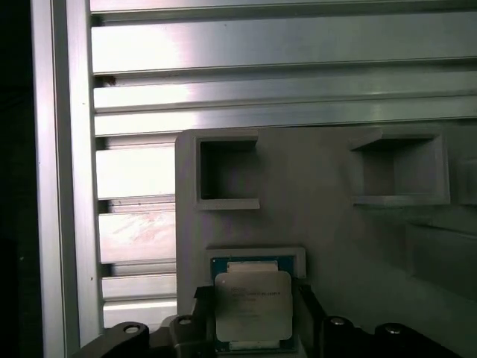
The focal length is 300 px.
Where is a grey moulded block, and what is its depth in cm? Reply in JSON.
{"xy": [399, 169], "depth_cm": 17.6}
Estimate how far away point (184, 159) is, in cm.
18.1
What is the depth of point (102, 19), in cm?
19.0
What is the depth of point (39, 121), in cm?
18.4
